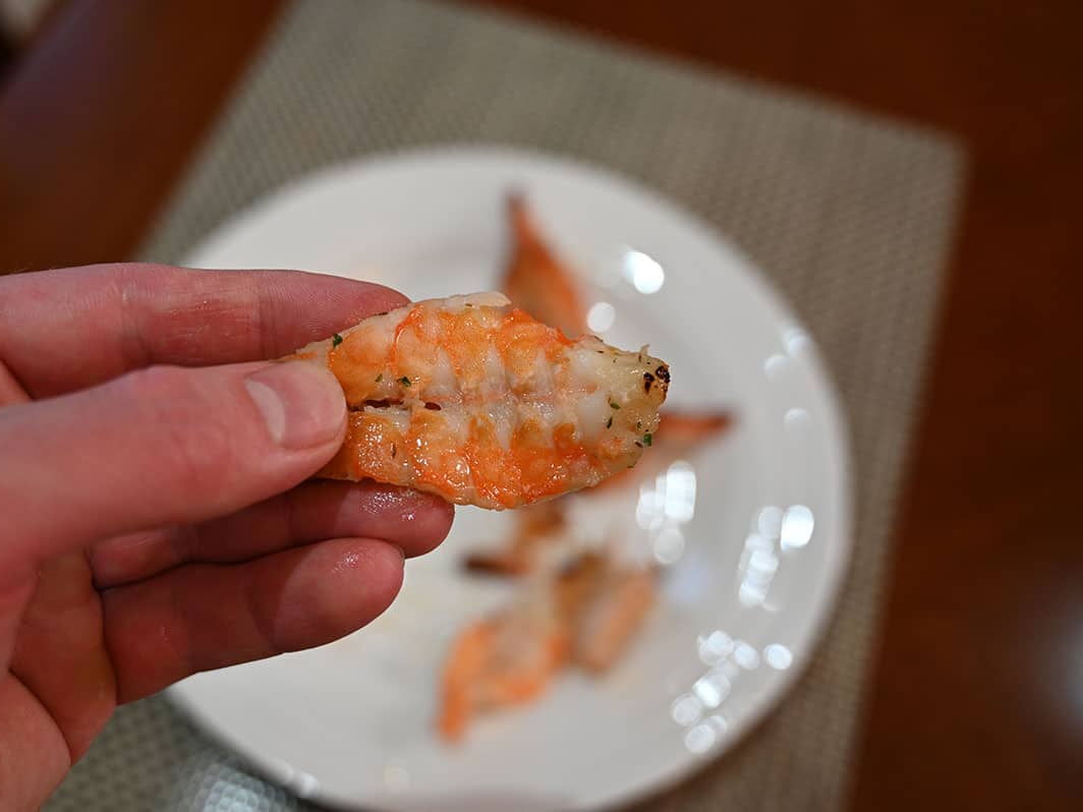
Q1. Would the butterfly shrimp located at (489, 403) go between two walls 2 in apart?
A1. Yes.

